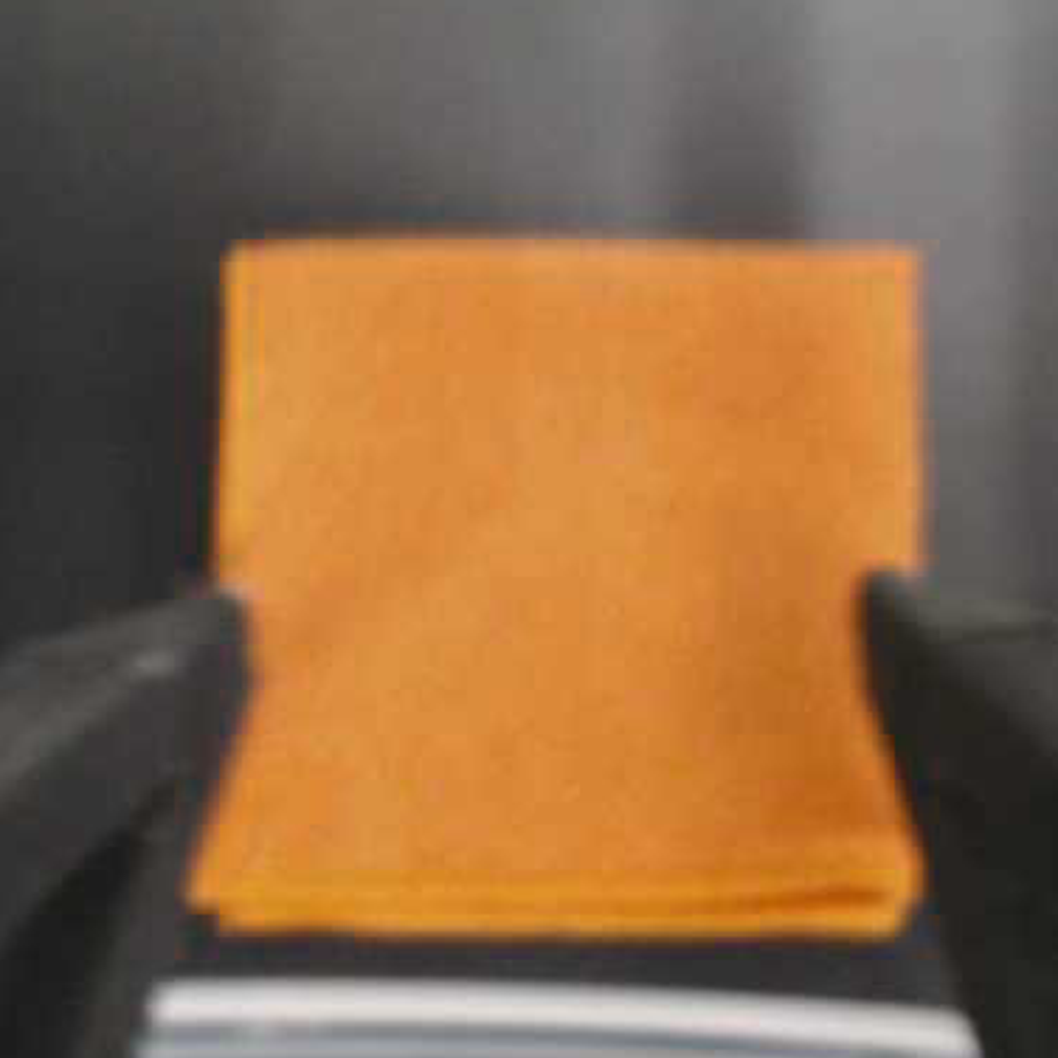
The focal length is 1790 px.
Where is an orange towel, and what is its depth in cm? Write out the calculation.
Location: (558, 496)
Opposite edges: (556, 931), (563, 242)
Size in the image = sqrt((563 - 556)**2 + (931 - 242)**2) = 689 px
Real size ~ 15.0 cm
Distance from the camera = focal length * real size / size in the image = 1790 * 15.0 / 689 = 39.0 cm
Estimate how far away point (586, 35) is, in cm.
42.8
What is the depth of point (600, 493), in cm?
38.8
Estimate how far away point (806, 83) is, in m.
0.425
